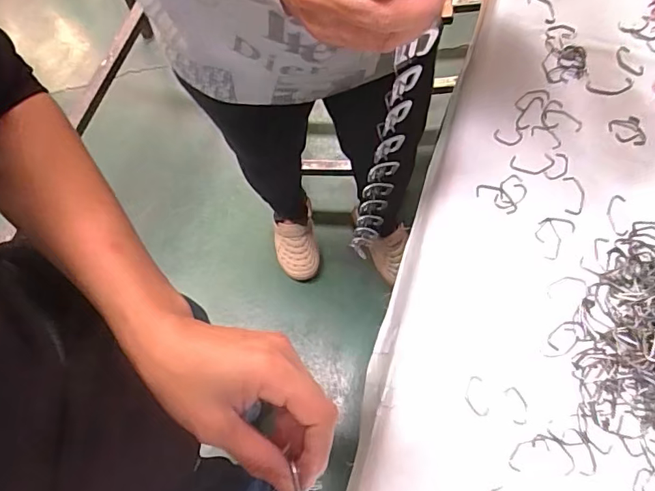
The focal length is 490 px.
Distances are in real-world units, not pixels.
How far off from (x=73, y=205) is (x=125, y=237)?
0.034m

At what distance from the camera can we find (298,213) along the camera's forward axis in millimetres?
1204

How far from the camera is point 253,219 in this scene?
1.299 meters

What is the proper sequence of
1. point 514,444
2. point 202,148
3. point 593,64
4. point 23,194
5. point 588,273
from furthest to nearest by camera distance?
point 202,148 → point 593,64 → point 588,273 → point 514,444 → point 23,194

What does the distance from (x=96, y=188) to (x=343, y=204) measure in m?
1.062

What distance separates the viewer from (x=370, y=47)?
29.0 centimetres

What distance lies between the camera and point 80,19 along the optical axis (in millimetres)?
2011

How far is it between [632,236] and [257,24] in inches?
15.72

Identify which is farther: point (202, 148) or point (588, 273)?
point (202, 148)

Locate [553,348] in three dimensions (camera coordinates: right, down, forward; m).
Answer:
(0.195, 0.089, 0.429)

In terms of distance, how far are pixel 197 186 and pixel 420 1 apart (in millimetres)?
1129

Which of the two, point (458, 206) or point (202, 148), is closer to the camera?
point (458, 206)

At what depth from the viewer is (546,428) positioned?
0.407m

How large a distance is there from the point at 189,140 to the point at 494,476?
1.187 meters

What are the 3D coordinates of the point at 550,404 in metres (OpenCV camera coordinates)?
(0.185, 0.132, 0.413)

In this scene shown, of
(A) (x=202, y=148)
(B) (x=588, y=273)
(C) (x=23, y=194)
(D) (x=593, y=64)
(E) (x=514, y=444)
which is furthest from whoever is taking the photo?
(A) (x=202, y=148)

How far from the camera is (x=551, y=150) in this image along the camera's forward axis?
49.3cm

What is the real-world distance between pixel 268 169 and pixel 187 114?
602 millimetres

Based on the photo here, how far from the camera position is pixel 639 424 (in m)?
0.408

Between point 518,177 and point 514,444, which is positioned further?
point 518,177

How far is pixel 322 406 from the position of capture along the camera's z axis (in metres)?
0.255

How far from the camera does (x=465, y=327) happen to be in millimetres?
439

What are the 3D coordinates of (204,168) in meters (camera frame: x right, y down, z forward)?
(-0.331, -0.209, 1.325)
